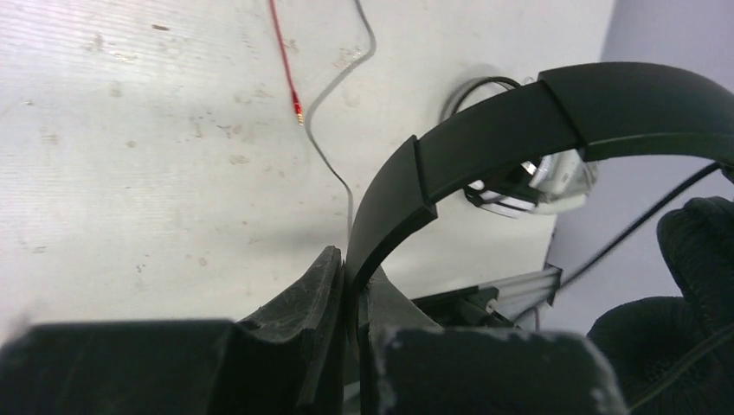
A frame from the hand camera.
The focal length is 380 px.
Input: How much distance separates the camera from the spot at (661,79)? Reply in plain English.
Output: Roughly 7 centimetres.
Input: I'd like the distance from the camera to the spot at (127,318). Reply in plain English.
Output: The camera is 40 centimetres from the spot at (127,318).
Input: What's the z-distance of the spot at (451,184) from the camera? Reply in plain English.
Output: Looks like 7 centimetres.
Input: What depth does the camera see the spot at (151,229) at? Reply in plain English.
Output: Somewhere near 39 centimetres.
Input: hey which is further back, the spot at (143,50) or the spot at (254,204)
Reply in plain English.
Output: The spot at (254,204) sits farther back.
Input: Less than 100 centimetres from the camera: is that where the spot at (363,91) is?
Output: Yes
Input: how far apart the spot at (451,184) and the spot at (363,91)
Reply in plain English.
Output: Just about 41 centimetres.
